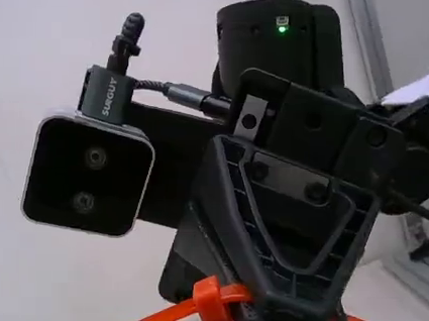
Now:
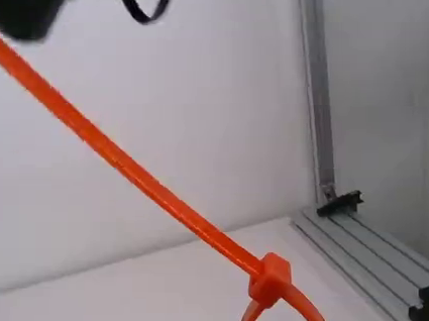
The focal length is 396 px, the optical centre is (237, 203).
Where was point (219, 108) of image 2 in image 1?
hidden
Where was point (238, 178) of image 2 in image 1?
hidden
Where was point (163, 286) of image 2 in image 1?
out of view
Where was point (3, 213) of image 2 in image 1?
[120, 289]
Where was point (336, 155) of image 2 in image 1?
hidden
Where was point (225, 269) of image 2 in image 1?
out of view
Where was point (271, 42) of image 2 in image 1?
hidden
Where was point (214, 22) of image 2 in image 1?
hidden
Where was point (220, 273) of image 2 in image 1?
out of view
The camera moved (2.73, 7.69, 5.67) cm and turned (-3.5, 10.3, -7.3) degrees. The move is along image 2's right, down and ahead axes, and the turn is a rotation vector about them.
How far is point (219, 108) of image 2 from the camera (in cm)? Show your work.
Match in image 1: hidden, so can't triangulate
Estimated depth ~ 83.2 cm
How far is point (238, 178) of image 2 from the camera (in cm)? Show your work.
Match in image 1: hidden, so can't triangulate
Estimated depth ~ 90.0 cm
